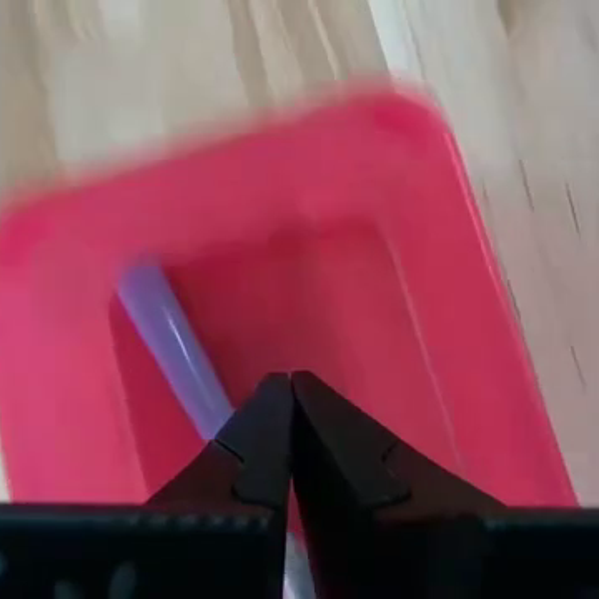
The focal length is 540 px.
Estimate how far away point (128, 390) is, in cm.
19.4
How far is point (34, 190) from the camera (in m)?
0.214
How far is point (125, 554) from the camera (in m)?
0.034
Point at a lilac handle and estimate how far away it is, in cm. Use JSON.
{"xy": [147, 297], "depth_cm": 19.2}
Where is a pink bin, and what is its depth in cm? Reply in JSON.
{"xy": [305, 222], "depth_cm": 19.0}
